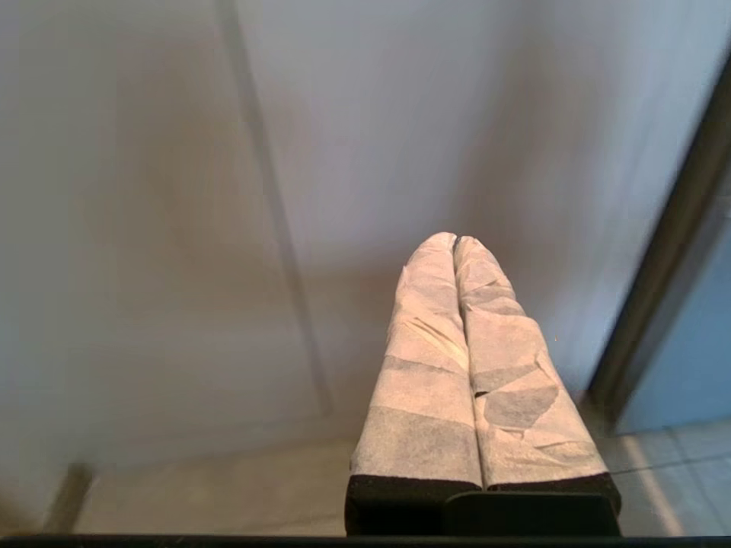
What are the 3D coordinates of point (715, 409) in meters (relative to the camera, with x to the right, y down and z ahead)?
(0.738, 0.288, 0.994)

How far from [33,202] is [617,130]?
0.672 m

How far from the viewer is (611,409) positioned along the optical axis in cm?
96.5

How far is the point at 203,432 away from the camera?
3.053 feet

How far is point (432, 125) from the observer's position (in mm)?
563

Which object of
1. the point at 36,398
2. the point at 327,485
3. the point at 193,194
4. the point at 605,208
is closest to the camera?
the point at 193,194

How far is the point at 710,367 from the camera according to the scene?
86.5 centimetres

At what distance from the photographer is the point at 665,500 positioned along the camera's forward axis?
920mm

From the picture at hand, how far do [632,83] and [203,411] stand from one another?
812 millimetres

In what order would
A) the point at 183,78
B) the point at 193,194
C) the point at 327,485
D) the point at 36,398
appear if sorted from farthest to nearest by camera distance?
the point at 327,485 > the point at 36,398 > the point at 193,194 > the point at 183,78

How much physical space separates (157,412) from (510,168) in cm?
68.9

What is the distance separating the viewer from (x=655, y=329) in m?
0.777

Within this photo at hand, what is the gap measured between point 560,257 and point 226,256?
0.477 meters

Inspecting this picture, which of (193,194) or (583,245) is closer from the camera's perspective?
(193,194)

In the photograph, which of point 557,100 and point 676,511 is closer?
point 557,100

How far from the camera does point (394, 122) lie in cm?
55.4

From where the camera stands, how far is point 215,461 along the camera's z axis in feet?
3.332

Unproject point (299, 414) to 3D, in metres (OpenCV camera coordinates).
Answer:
(-0.122, 0.260, 0.939)

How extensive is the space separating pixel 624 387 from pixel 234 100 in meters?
0.826

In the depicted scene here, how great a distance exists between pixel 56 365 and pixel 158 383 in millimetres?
137

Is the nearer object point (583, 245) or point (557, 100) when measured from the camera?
point (557, 100)

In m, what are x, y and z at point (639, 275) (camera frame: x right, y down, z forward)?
(0.449, 0.001, 0.788)

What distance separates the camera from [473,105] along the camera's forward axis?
55.0cm
